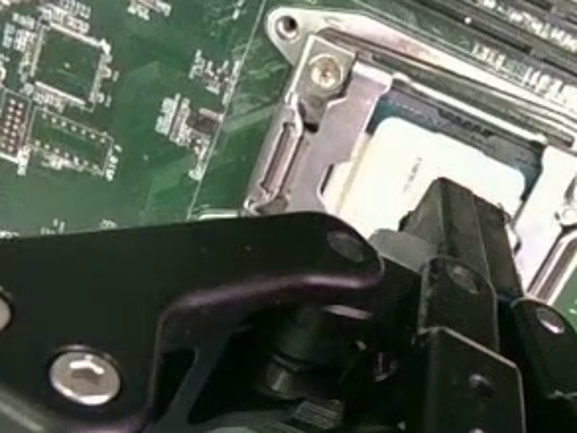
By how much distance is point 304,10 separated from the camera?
0.609 feet

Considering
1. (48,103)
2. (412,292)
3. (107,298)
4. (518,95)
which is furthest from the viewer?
(48,103)

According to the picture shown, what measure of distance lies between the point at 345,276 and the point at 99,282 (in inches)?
1.36

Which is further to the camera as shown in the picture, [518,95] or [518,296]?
[518,95]

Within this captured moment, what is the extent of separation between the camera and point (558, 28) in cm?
17.6

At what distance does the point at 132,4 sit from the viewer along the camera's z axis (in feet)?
0.635

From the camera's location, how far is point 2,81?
8.12 inches

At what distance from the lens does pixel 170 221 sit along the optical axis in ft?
0.698

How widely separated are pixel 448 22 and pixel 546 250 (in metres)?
0.062

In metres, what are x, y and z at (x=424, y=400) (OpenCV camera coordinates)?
(0.015, 0.020, 0.083)

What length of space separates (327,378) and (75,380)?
47mm

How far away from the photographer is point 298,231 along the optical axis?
0.110m

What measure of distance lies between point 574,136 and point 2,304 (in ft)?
0.479

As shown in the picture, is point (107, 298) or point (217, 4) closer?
point (107, 298)

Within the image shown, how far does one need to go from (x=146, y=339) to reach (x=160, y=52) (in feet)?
0.423

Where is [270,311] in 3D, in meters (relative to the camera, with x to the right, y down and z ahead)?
(-0.002, 0.013, 0.103)

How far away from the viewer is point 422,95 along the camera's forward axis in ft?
0.605

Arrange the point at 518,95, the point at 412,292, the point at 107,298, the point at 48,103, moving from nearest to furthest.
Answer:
the point at 107,298, the point at 412,292, the point at 518,95, the point at 48,103

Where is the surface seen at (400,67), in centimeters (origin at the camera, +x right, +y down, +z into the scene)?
(2.7, -3.5, 18.4)

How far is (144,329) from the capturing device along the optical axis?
81 mm

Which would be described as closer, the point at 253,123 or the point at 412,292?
the point at 412,292

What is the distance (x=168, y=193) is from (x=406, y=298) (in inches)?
4.20

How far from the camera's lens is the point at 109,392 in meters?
0.072
